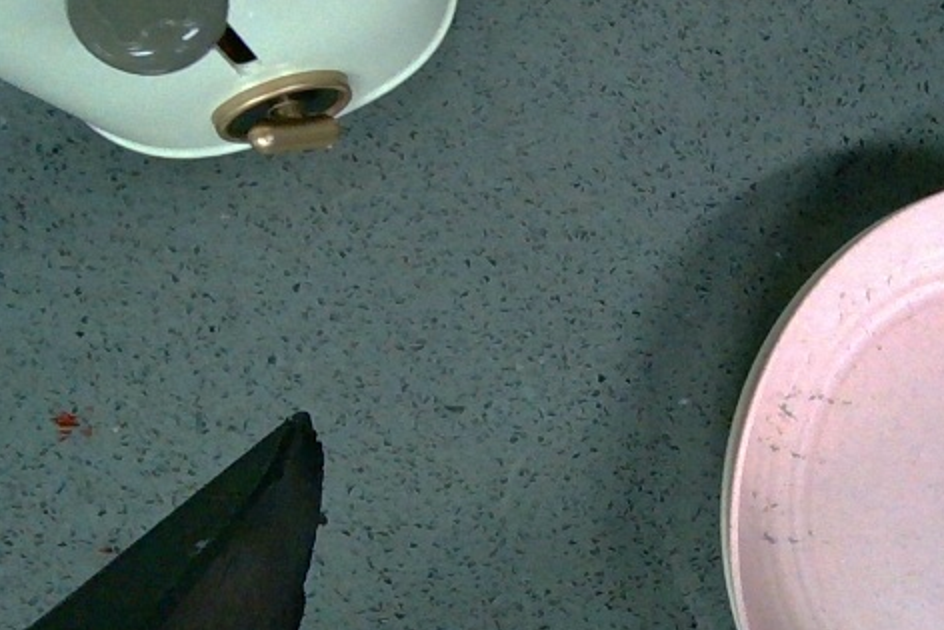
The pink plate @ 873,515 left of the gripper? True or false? False.
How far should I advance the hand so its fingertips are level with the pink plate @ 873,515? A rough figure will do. Approx. 5 in.
